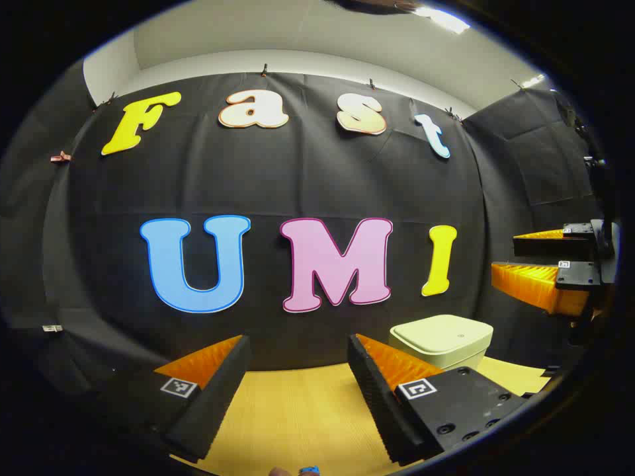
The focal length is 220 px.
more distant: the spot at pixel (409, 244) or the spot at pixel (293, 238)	The spot at pixel (409, 244).
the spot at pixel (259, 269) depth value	0.595 meters.
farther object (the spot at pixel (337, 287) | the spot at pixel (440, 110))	The spot at pixel (440, 110).
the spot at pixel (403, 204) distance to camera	0.719 meters.
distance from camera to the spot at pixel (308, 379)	0.592 meters.
